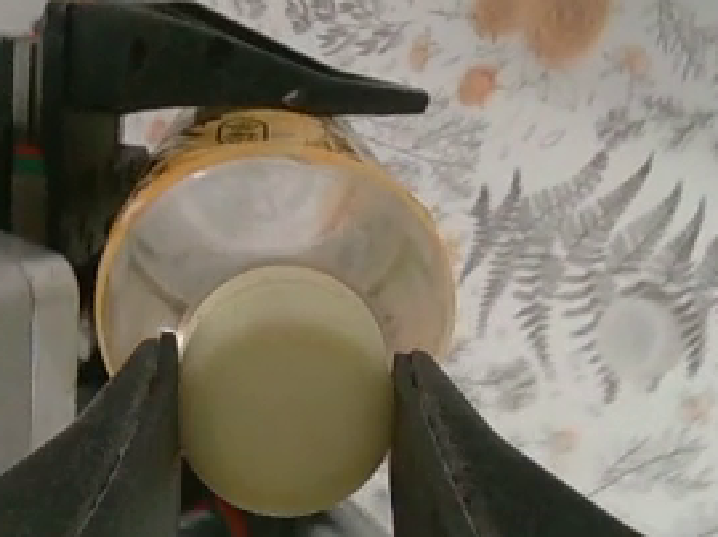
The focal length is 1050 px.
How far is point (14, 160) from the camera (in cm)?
22.0
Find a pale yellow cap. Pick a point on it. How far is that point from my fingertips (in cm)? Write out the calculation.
Where the fingertips would meet: at (293, 364), depth ≈ 14.9 cm
Pale yellow cap: at (283, 386), depth ≈ 13.7 cm
Ahead = object depth − fingertip depth = 13.7 − 14.9 = -1.2 cm
Right of the fingertips ≈ -0.1 cm
Down from the fingertips ≈ 0.1 cm
Straight-line distance = √(ahead² + right² + down²) = √((-1.2)² + (-0.1)² + 0.1²) = 1.2 cm
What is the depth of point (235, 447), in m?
0.137
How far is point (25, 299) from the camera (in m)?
0.171
